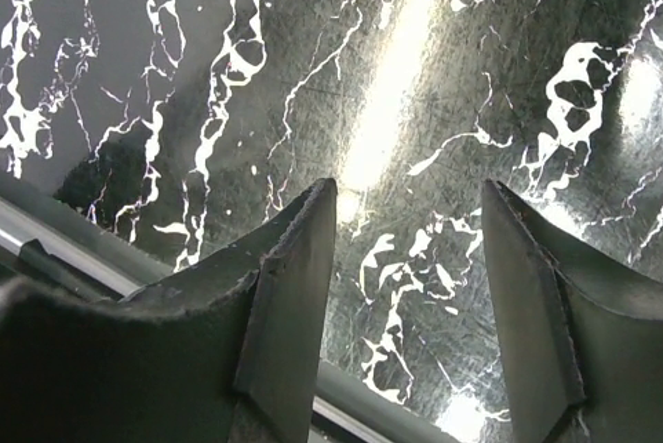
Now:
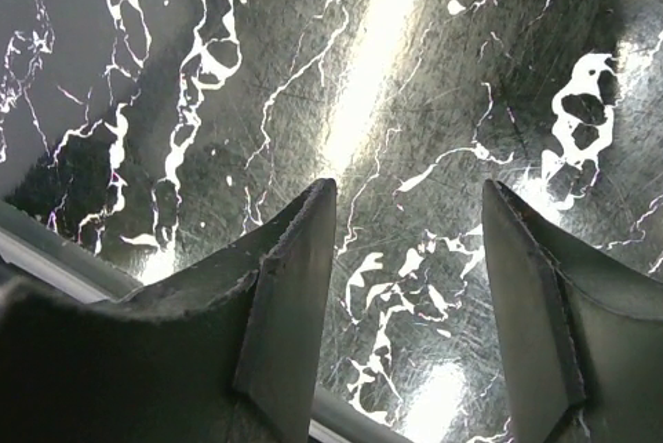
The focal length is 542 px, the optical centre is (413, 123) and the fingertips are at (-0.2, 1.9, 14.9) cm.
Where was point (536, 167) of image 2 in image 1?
[533, 149]
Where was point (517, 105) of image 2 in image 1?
[514, 92]
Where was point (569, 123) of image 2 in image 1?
[562, 107]
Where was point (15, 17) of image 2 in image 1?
[66, 25]
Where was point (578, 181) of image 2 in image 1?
[572, 161]
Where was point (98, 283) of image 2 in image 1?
[128, 273]
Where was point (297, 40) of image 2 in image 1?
[315, 39]
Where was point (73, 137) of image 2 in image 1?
[113, 133]
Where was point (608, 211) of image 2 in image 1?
[600, 189]
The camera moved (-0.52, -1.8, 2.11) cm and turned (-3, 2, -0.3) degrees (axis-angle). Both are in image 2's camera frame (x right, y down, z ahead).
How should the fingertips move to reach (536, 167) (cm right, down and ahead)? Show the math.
Same point in image 1: (533, 149)
Lens distortion: small
Without the rotation = (533, 149) rotated by (3, -2, 0.3) degrees = (513, 121)
Parallax in y = 121 - 167 = -46 px
Pixels from centre = 121 - 123 = -2 px
Depth = (focal length * move down - pixels from centre * move ahead) / parallax = (542 * (-1.8) - (-2) * 2.11) / (-46) = (-975.6 - (-4.22)) / (-46) = -971.38 / (-46) = 21.1 cm
Right of the camera = (x - centre x) * depth / focal length = (536 - 413) * 21.1 / 542 = 4.8 cm
Down from the camera = (y - centre y) * depth / focal length = (167 - 123) * 21.1 / 542 = 1.7 cm
Offset = (right, down, depth) - fingertips = (4.8, 1.7, 21.1) - (-0.2, 1.9, 14.9) = (5.0, -0.2, 6.2) cm
Would the fingertips close on that exact spot? no
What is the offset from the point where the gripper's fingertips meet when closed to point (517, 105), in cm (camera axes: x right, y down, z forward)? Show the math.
Same point in image 1: (514, 92)
Lens distortion: small
Without the rotation = (514, 92) rotated by (3, -2, 0.3) degrees = (495, 64)
Parallax in y = 64 - 105 = -41 px
Pixels from centre = 64 - 123 = -59 px
Depth = (focal length * move down - pixels from centre * move ahead) / parallax = (542 * (-1.8) - (-59) * 2.11) / (-41) = (-975.6 - (-124.49)) / (-41) = -851.11 / (-41) = 20.8 cm
Right of the camera = (x - centre x) * depth / focal length = (517 - 413) * 20.8 / 542 = 4.0 cm
Down from the camera = (y - centre y) * depth / focal length = (105 - 123) * 20.8 / 542 = -0.7 cm
Offset = (right, down, depth) - fingertips = (4.0, -0.7, 20.8) - (-0.2, 1.9, 14.9) = (4.2, -2.6, 5.9) cm
Would the fingertips close on that exact spot? no
